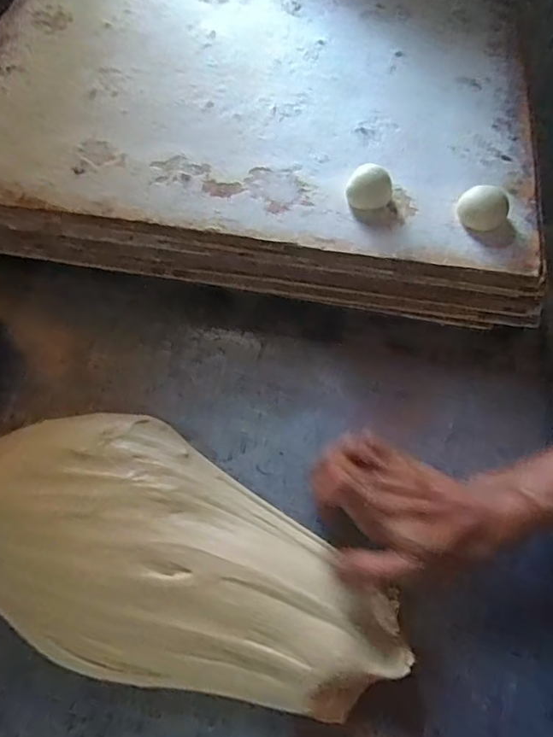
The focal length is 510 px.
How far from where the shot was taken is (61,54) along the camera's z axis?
56.7 centimetres

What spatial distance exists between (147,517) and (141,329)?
18.4 centimetres

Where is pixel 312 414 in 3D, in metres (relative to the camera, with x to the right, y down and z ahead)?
(0.033, 0.041, 0.473)

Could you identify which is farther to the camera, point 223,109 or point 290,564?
point 223,109

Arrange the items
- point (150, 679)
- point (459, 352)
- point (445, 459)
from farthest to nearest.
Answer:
point (459, 352), point (445, 459), point (150, 679)

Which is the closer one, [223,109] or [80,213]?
[80,213]

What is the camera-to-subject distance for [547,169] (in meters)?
0.834

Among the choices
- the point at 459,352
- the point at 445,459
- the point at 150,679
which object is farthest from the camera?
the point at 459,352

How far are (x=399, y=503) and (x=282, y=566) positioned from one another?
0.332ft

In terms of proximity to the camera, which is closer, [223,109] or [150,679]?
[150,679]

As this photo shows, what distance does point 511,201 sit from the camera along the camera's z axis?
464 millimetres

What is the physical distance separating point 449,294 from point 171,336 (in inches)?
10.60

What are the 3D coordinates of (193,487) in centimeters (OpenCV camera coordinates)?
(-6.8, 9.6, 42.6)

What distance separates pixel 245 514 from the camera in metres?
0.423

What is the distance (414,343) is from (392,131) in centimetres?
22.0

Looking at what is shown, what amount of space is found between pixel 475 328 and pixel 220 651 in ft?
1.195

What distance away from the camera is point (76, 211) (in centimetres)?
46.8

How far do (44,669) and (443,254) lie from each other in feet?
1.503

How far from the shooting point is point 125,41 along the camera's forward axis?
0.572 metres

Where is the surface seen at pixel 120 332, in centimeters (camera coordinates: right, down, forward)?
(-15.3, -3.6, 49.8)

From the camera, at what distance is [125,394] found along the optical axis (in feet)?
1.553

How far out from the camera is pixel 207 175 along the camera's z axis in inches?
19.06

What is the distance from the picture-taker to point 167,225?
0.462m
